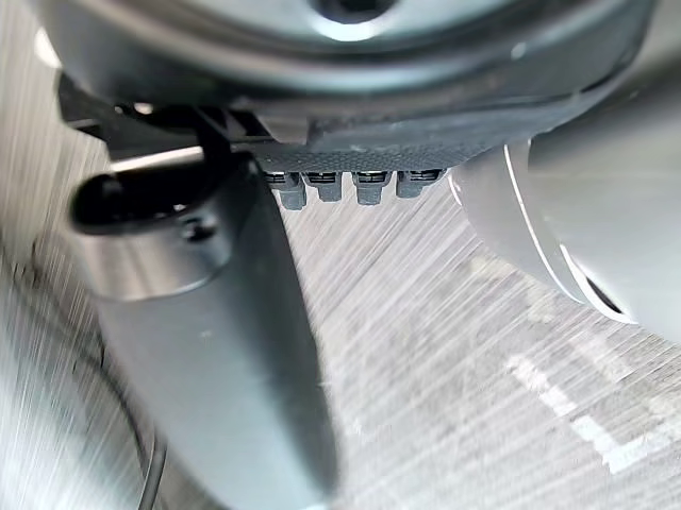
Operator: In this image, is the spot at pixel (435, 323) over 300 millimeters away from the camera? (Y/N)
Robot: Y.
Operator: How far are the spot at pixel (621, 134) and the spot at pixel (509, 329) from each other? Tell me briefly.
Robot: roughly 600 millimeters
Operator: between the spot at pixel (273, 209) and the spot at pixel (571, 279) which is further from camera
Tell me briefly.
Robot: The spot at pixel (571, 279) is farther.
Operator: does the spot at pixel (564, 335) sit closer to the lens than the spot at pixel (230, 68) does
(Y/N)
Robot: N.
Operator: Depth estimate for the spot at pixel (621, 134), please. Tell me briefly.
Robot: It's about 89 millimeters away.
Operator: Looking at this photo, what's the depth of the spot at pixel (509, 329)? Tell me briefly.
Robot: Estimated at 615 millimeters.
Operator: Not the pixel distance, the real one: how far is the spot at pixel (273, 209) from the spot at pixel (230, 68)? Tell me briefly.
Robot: About 25 millimeters apart.
